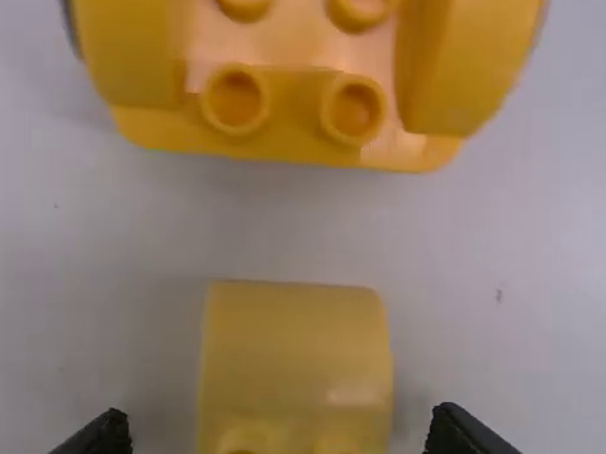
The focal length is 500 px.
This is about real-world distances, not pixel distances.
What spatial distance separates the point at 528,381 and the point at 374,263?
0.043m

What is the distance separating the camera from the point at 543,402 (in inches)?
4.16

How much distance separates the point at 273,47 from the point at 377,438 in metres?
0.062

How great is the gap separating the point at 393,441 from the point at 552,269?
4.8 cm

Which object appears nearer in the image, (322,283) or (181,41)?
(181,41)

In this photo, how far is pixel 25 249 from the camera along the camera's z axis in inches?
3.54

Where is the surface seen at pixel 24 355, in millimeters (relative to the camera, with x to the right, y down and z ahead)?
(-55, 25, 93)

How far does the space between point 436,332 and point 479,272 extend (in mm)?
15

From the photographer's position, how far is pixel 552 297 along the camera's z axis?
10.2cm

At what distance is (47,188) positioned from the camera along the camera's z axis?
89mm

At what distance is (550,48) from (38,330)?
0.360 ft

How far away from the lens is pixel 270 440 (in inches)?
3.02

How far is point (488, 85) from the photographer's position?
0.066 metres

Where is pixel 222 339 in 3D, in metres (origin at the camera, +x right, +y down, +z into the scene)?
(-0.013, 0.018, 0.078)

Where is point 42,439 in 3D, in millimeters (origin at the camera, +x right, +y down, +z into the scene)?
(-54, 44, 96)

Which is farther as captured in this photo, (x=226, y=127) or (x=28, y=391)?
(x=28, y=391)

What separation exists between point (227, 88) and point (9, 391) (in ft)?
0.248

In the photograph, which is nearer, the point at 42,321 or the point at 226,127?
the point at 226,127

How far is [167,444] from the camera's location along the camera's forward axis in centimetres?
9.9

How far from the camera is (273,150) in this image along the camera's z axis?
0.236ft

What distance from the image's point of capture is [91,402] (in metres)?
0.096
